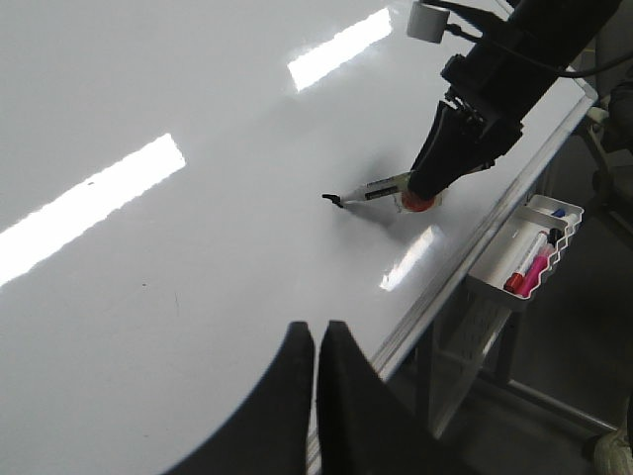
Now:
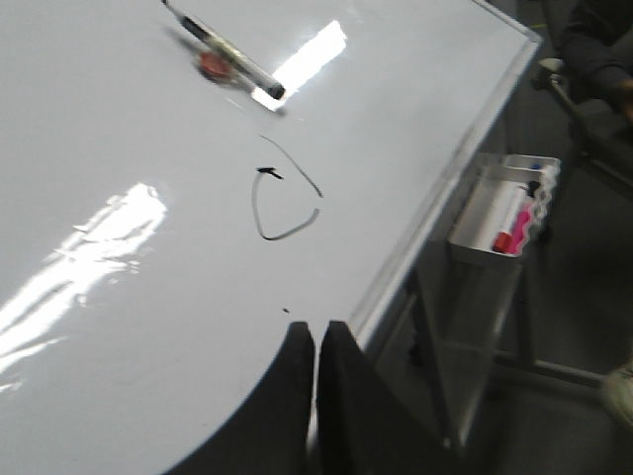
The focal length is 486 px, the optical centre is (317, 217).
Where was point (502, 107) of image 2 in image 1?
[548, 163]
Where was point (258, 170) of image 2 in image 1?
[323, 196]
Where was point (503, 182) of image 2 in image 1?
[527, 223]
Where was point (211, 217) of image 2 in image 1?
[280, 232]
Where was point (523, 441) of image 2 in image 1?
[481, 450]
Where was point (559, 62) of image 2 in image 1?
[603, 113]
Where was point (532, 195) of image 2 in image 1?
[554, 243]
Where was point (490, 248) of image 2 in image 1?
[502, 286]
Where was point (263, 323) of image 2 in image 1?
hidden
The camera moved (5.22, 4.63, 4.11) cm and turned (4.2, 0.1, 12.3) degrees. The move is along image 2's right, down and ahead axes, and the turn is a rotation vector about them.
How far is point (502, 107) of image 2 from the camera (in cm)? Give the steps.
Same point in image 1: (548, 163)
Lens distortion: small
Without the rotation = (548, 163) rotated by (-4.2, -0.1, -12.3) degrees = (532, 151)
Disparity in y = 151 - 107 = 44 px
Pixels from centre = 151 - 217 = -66 px
Depth = (focal length * move down - pixels from centre * move ahead) / disparity = (486 * 4.63 - (-66) * 4.11) / 44 = (2250.18 - (-271.26)) / 44 = 2521.44 / 44 = 57.3 cm
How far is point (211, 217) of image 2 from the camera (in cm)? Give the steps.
Same point in image 1: (280, 232)
Lens distortion: small
Without the rotation = (280, 232) rotated by (-4.2, -0.1, -12.3) degrees = (287, 275)
Disparity in x = 287 - 211 = 76 px
Pixels from centre = 287 - 317 = -30 px
Depth = (focal length * move right - pixels from centre * move ahead) / disparity = (486 * 5.22 - (-30) * 4.11) / 76 = (2536.92 - (-123.3)) / 76 = 2660.22 / 76 = 35.0 cm
